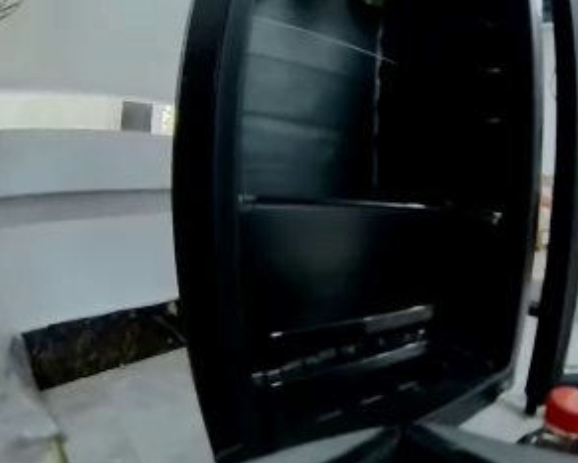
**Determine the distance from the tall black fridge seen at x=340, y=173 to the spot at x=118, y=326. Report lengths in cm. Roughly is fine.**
Roughly 49 cm.

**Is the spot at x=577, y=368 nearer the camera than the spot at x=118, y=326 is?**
Yep

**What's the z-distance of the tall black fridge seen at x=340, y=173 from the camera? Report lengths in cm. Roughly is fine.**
It's about 54 cm away.

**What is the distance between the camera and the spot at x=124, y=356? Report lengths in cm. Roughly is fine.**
Its depth is about 54 cm.

